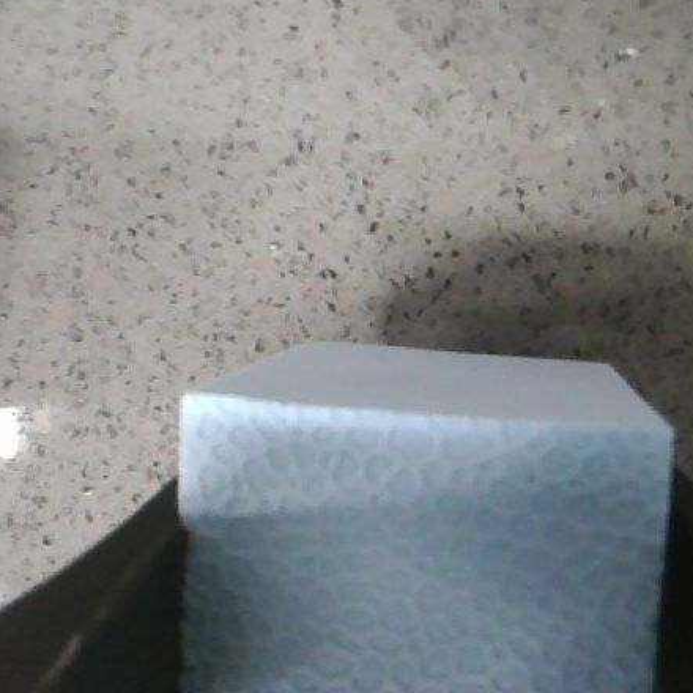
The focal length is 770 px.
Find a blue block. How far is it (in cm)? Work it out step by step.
Location: (415, 520)
Endpoints: (183, 518), (665, 518)
Apparent span = 665 - 183 = 482 px
Actual span ~ 5.7 cm
Depth = focal length * actual span / apparent span = 770 * 5.7 / 482 = 9.1 cm
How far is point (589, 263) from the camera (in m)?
0.161
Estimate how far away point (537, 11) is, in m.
0.164
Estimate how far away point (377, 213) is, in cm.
17.3
